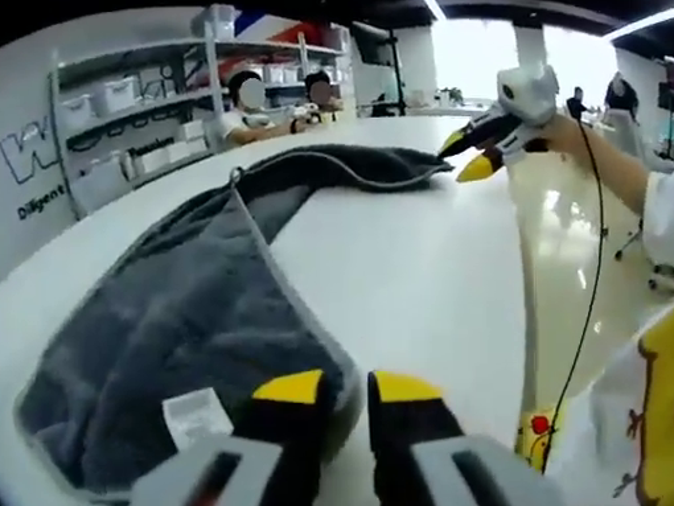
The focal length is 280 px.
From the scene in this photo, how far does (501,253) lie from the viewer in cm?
20.7

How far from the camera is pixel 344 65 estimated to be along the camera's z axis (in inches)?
166.55

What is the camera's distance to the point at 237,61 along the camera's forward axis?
9.186ft

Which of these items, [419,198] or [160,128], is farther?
[160,128]

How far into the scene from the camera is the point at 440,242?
23.6cm

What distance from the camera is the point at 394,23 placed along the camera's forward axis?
14.281 feet

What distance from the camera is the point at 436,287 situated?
0.611ft

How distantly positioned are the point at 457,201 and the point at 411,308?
7.66 inches

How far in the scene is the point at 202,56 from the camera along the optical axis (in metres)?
2.260

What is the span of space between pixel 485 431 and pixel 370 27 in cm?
231.2

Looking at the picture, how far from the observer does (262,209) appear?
335 millimetres

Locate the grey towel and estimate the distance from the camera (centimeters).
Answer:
(188, 324), 15.7 centimeters

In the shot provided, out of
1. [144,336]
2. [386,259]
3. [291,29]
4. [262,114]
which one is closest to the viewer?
[144,336]

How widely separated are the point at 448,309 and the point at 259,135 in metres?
1.514

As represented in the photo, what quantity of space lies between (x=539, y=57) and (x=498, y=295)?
6293 mm

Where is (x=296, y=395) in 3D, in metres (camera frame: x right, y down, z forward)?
(-0.015, 0.050, 0.087)

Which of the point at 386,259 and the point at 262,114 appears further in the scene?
the point at 262,114

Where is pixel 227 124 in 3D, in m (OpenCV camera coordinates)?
(-0.685, -0.778, 1.487)
